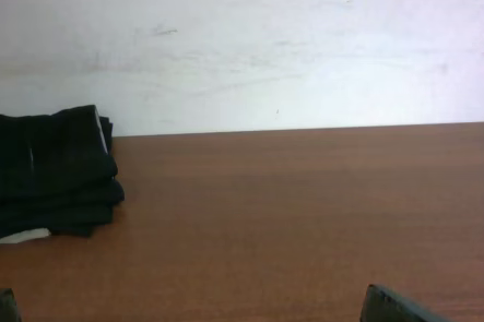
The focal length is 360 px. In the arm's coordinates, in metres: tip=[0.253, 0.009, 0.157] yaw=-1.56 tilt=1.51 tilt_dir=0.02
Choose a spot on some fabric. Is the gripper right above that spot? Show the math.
Fabric: pixel (3, 175)
Spot straight below the gripper: below the picture
Error right in the picture ≈ -0.228 m
Error up in the picture ≈ 0.295 m
Picture right, in the arm's axes = (cos(yaw), sin(yaw)) = (cos(-1.56), sin(-1.56)) = (0.011, -1.000)
Picture up, in the arm's axes = (-sin(yaw), cos(yaw)) = (1.000, 0.011)
Move = error right × picture right + error up × picture up = -0.228 × (0.011, -1.000) + 0.295 × (1.000, 0.011) = (0.292, 0.231) m
Goal = tip + move = (0.253, 0.009) + (0.292, 0.231) = (0.545, 0.240) m
Length of the move = √(0.292² + 0.231²) = 0.372 m
Lined up (within 0.02 m)? 0.372 ≥ 0.02, so no
